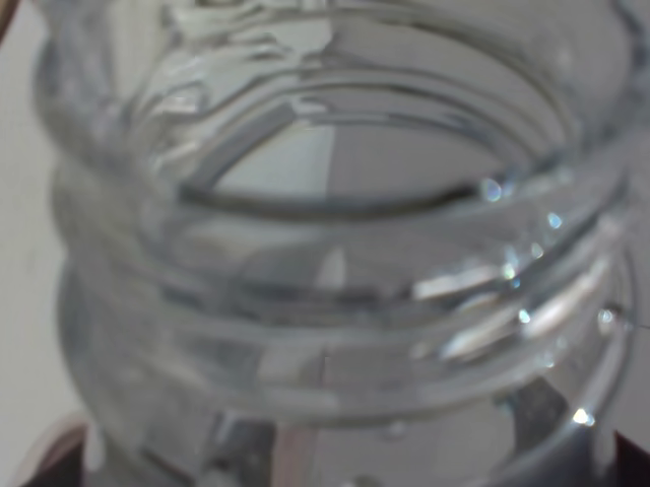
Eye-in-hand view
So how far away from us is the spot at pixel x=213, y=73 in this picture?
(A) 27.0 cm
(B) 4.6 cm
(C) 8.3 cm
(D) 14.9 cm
(A)

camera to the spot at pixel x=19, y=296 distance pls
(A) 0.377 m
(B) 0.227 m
(B)

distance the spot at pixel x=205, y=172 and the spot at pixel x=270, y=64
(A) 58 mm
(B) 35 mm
(A)

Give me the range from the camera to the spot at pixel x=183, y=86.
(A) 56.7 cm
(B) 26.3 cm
(B)

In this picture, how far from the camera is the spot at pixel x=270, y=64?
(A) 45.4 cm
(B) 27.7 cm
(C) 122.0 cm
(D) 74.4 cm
(B)

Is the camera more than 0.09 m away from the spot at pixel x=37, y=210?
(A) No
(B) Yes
(B)

